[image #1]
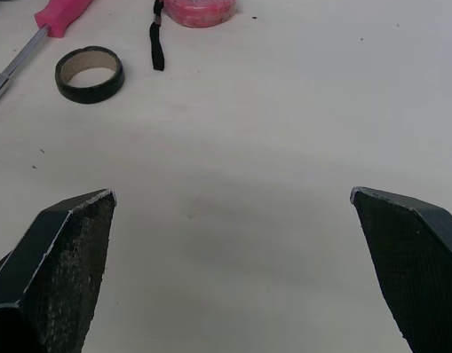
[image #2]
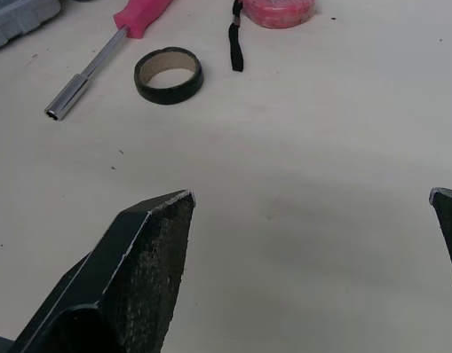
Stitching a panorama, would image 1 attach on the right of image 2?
yes
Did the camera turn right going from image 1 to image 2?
no
